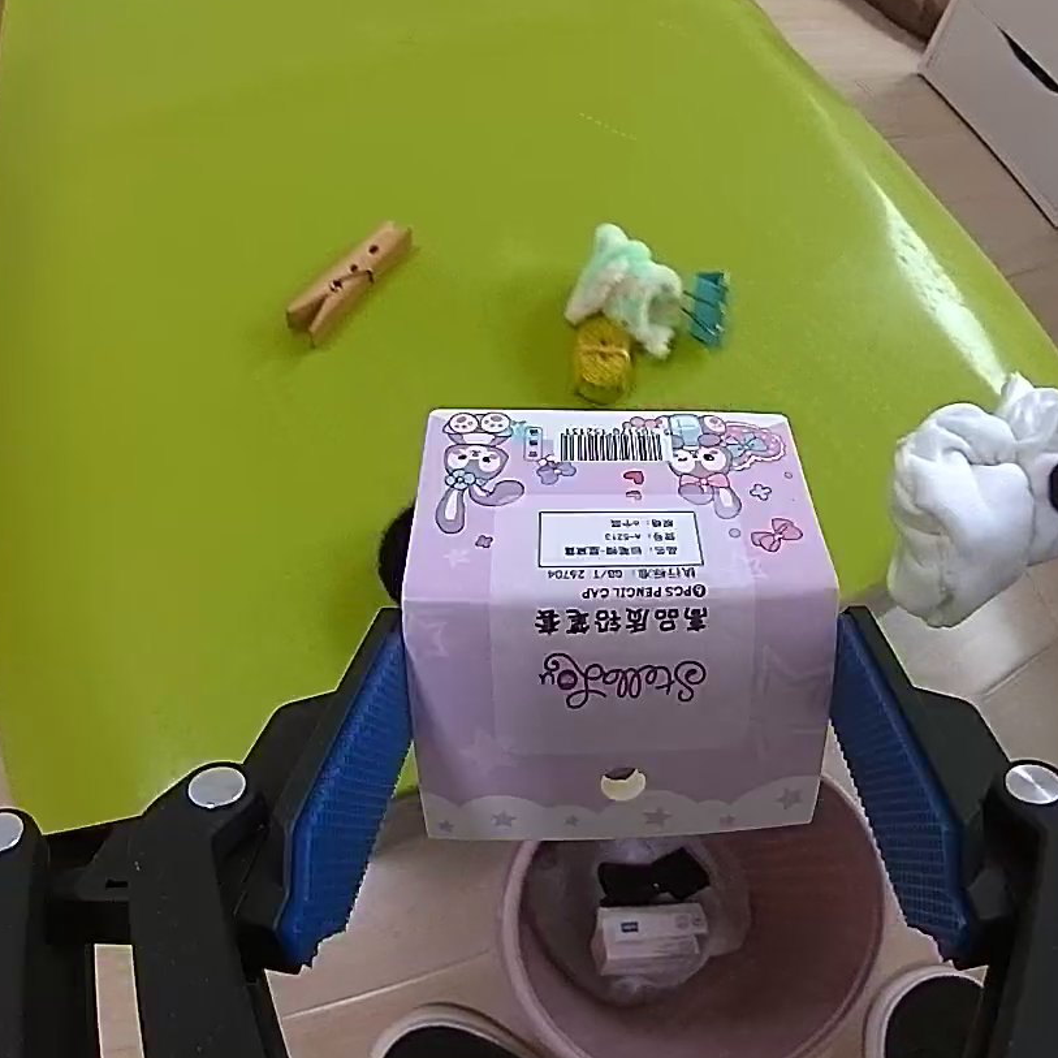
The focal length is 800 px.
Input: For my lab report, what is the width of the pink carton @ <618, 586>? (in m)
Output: 0.062 metres
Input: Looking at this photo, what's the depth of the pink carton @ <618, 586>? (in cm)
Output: 11.2 centimetres
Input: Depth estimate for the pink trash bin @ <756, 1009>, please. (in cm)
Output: 39.9 centimetres
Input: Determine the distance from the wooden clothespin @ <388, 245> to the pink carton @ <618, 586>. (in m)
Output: 0.221 metres
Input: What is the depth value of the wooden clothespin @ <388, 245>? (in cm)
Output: 29.2 centimetres
